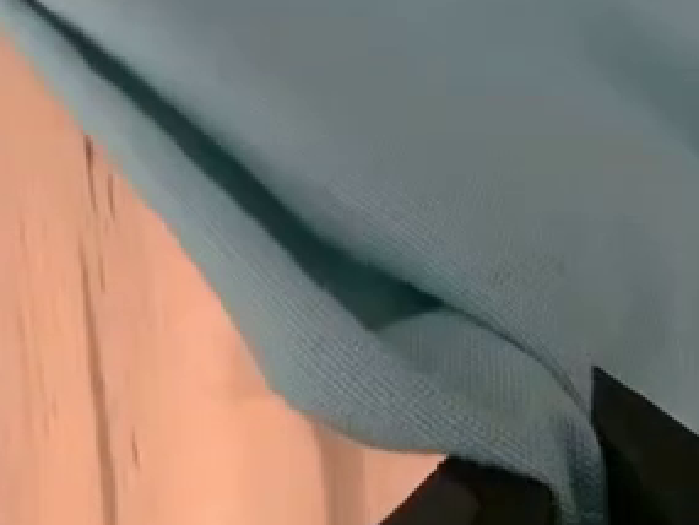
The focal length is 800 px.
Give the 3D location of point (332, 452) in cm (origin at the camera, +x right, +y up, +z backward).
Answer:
(-0.5, -6.4, -27.3)

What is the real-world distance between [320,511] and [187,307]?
3.28 inches

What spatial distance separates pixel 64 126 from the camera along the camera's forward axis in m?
0.270

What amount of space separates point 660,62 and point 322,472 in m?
0.172

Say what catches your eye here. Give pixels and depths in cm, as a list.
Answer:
- napkin (555, 464): 7.4 cm

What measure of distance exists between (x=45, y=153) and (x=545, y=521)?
0.807 feet

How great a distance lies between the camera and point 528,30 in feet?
0.663

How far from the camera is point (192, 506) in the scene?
296mm

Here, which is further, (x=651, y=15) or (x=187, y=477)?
(x=187, y=477)

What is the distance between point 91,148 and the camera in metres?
0.269

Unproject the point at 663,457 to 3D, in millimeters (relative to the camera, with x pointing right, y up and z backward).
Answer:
(30, -19, -72)

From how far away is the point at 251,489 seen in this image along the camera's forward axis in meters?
0.287

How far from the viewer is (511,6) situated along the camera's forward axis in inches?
7.97

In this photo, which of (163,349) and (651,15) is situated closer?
(651,15)

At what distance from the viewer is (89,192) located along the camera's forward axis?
0.274m

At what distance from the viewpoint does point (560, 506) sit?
72mm

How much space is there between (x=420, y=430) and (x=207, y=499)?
0.233 metres

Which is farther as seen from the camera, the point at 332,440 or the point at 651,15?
the point at 332,440
